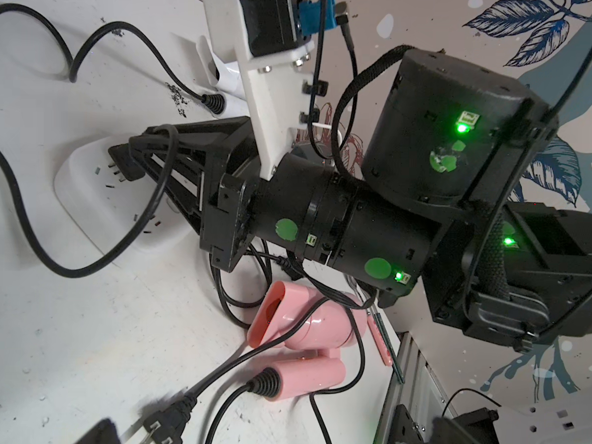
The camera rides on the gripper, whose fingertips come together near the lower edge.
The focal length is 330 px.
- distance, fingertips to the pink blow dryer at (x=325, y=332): 26.7 centimetres.
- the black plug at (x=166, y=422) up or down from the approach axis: Down.
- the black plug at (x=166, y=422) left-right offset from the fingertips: 7.1 centimetres left.
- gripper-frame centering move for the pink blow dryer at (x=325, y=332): 5.7 centimetres right / 14.9 centimetres down.
